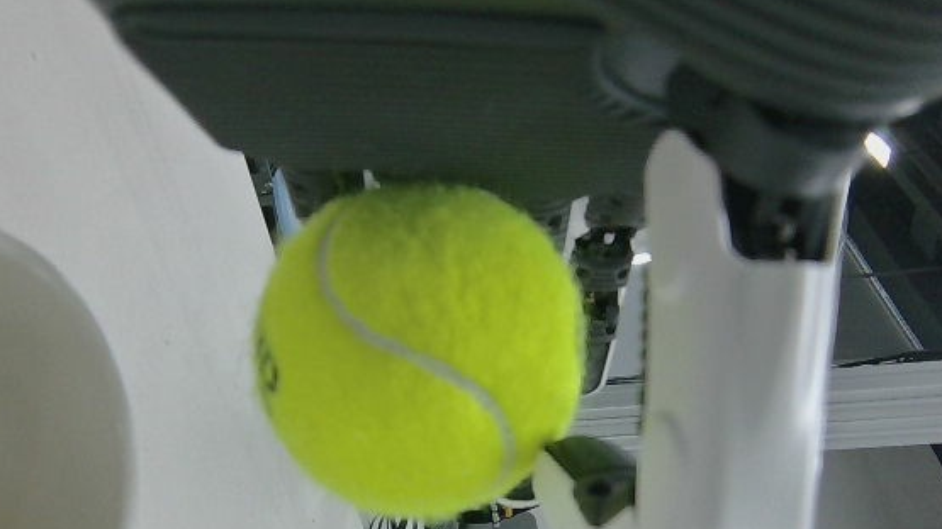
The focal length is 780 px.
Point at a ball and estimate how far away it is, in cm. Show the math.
Pixel: (421, 331)
Opposite edges: (419, 185), (419, 517)
Apparent size = 517 - 185 = 332 px
True size ≈ 4.8 cm
Depth = focal length · true size / apparent size = 780 · 4.8 / 332 = 11.3 cm
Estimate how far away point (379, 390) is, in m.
0.10
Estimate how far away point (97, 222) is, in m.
0.35
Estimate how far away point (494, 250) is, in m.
0.11
